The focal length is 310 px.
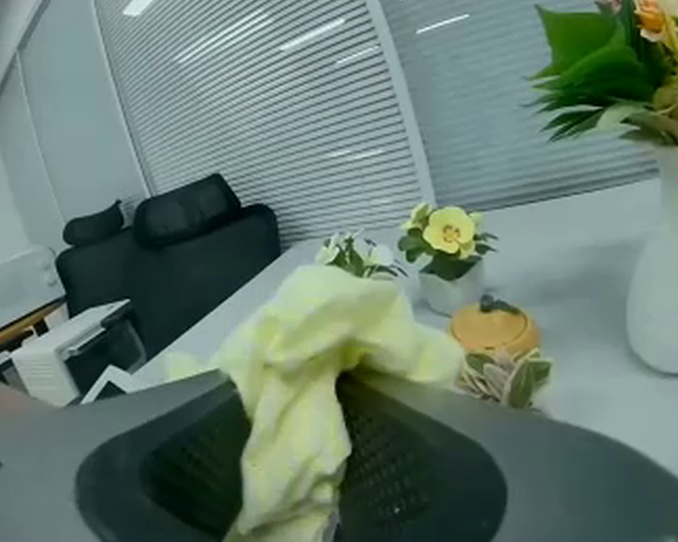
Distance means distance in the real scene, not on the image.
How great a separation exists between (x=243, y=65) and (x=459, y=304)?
2.891 ft

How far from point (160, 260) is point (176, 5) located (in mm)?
898

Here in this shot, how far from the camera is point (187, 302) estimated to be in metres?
0.91

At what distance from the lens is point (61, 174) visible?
1.39 metres

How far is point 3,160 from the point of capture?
66.09 inches

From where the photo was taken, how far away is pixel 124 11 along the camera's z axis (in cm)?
81.4

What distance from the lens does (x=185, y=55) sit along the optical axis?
2.734 feet

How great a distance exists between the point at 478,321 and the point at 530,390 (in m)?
0.10

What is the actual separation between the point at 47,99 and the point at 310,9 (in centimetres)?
172.8

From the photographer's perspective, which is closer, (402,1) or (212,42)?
(402,1)

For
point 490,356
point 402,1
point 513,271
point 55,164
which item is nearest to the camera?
point 490,356

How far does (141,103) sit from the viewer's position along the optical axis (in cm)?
98.8

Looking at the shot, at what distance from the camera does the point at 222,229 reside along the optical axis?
927 millimetres

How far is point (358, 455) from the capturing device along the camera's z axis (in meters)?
0.10

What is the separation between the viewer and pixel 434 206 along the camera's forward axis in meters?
0.82

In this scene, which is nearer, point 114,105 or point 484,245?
point 484,245

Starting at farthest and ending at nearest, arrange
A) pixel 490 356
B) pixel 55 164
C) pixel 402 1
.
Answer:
pixel 55 164, pixel 402 1, pixel 490 356

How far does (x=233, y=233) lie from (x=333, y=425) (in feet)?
2.93

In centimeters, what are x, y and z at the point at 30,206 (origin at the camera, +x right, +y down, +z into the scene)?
(-235.9, -40.0, 172.1)

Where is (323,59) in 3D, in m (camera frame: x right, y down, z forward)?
(-0.029, -0.562, 0.726)

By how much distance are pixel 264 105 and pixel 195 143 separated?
32.7 centimetres

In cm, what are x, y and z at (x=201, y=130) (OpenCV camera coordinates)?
(-47.1, -47.8, 94.9)
